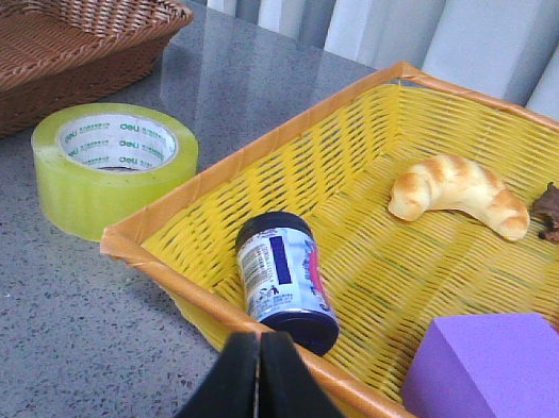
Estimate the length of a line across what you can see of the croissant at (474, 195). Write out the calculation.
Actual size ≈ 10.6 cm
Endpoints: (395, 181), (525, 205)
Size in pixels = √((525 - 395)² + (205 - 181)²) = 132 px
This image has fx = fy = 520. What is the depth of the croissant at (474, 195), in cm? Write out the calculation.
Depth = focal length · actual size / size in pixels = 520 · 10.6 / 132 = 41.8 cm
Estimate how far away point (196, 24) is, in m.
0.683
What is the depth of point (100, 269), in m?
0.336
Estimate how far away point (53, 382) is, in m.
0.273
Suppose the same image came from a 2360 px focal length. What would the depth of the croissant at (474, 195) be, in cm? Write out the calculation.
Depth = focal length · actual size / size in pixels = 2360 · 10.6 / 132 = 189.5 cm
